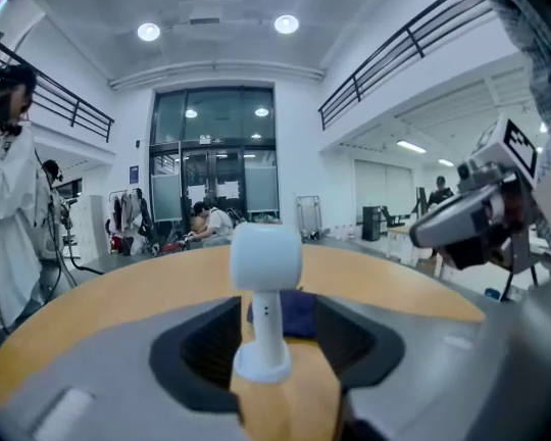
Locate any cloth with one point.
(296, 313)
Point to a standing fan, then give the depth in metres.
No standing fan in view, so I can't say.
